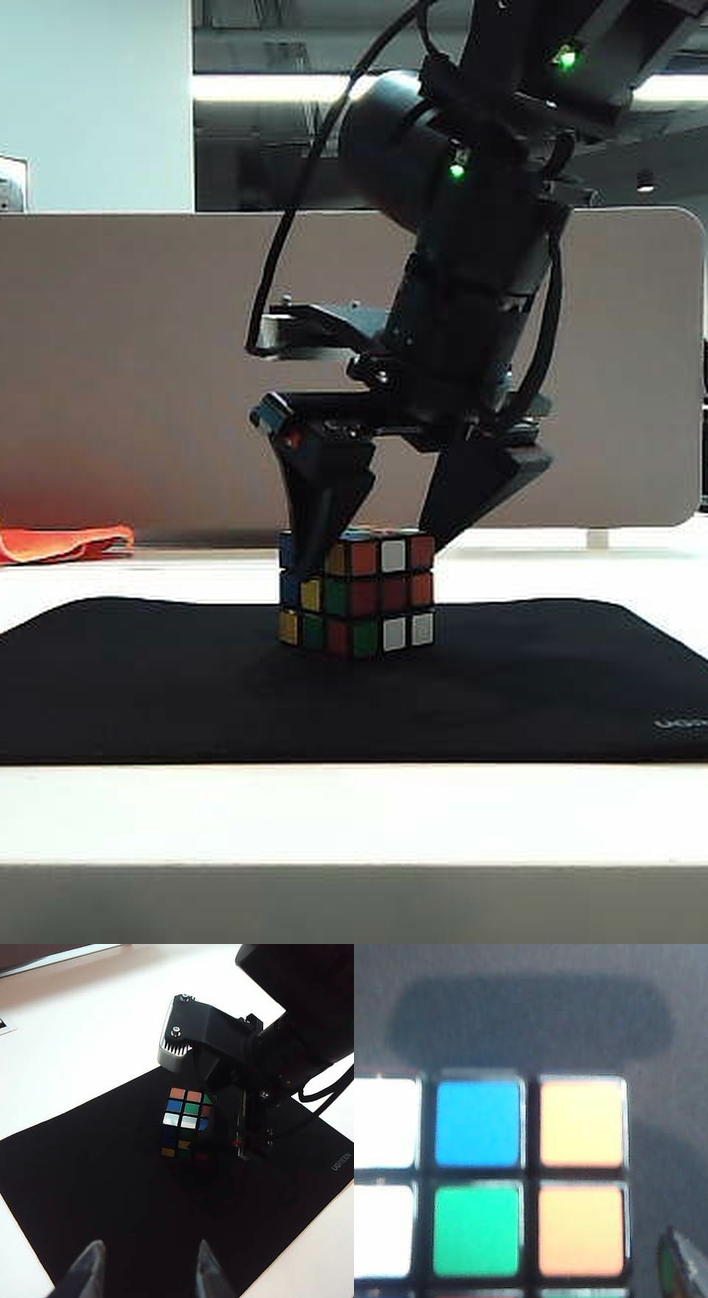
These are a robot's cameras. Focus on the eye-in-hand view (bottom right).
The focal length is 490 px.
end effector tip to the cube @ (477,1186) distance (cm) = 1.5
